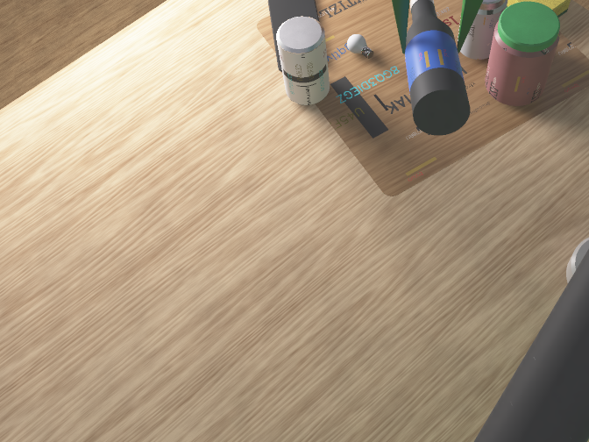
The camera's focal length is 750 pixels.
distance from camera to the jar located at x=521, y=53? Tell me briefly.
Roughly 38.2 in from the viewpoint.
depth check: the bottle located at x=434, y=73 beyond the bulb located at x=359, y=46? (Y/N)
N
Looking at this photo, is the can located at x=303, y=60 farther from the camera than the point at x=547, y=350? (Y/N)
Y
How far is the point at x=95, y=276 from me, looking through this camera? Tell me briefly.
That's 39.6 in.
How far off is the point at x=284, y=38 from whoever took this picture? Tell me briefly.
39.8 in from the camera.
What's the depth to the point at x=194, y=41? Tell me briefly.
It's roughly 46.8 in from the lens.
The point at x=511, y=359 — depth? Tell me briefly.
It's about 35.2 in away.
